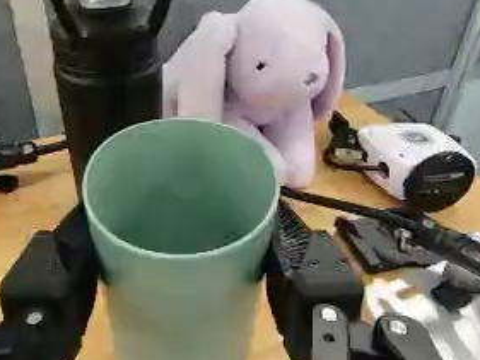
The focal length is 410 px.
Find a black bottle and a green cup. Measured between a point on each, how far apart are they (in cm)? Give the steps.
Black bottle: pixel (103, 36), depth ≈ 22.4 cm
Green cup: pixel (178, 191), depth ≈ 19.2 cm
Gap in the image plane ≈ 9.1 cm
Depth gap = 22.4 − 19.2 = 3.2 cm
Straight-line distance = √(gap in the image plane² + depth gap²) = √(9.1² + 3.2²) = 9.6 cm
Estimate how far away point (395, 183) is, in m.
0.440
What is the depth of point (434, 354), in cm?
11.1
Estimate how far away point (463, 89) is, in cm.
89.6
